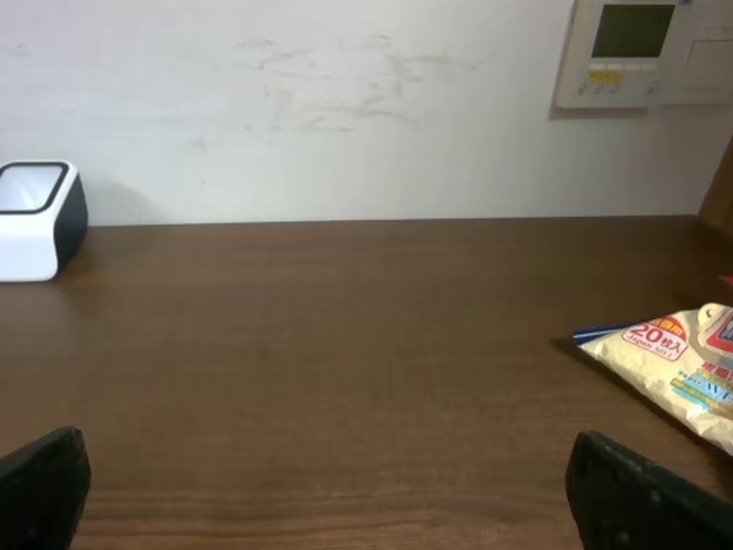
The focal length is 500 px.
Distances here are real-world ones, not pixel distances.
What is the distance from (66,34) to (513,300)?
530 mm

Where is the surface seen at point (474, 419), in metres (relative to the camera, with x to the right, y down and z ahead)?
(0.073, 0.099, 0.346)

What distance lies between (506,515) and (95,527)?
0.225 metres

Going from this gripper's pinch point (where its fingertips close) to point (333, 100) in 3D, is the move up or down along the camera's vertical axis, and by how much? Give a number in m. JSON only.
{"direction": "up", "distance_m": 0.235}

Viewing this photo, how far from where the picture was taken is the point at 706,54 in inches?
23.78

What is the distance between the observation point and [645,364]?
0.372 meters

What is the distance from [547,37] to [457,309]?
337 mm

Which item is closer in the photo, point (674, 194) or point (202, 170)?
point (202, 170)

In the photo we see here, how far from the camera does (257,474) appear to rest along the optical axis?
0.292 metres

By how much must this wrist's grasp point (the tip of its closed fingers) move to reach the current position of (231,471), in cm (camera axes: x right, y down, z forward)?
(-7.3, 8.4, 19.7)

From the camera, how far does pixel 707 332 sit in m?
0.366

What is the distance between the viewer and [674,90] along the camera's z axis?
0.621m

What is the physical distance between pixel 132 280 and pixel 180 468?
252 mm

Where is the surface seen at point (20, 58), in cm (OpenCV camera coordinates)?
(-36.6, -22.9, 49.0)

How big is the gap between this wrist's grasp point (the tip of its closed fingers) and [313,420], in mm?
248

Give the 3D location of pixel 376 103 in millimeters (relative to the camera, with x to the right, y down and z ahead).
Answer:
(10, -199, 575)

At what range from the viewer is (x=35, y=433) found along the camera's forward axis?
306 millimetres

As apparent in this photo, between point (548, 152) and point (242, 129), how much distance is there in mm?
380

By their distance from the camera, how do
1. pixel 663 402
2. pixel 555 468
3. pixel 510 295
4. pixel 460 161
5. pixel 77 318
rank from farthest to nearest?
pixel 460 161
pixel 510 295
pixel 77 318
pixel 663 402
pixel 555 468

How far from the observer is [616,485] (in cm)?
8.3

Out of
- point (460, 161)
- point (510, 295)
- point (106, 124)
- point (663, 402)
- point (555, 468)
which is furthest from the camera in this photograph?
point (460, 161)

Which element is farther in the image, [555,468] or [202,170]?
[202,170]

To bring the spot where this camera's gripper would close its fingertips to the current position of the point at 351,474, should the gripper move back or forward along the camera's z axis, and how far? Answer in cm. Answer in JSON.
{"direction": "forward", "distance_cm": 20.3}

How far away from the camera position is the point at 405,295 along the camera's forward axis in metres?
0.485

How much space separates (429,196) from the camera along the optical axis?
0.643m

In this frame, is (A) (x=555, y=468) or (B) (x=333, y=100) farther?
(B) (x=333, y=100)

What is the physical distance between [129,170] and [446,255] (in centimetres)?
38.5
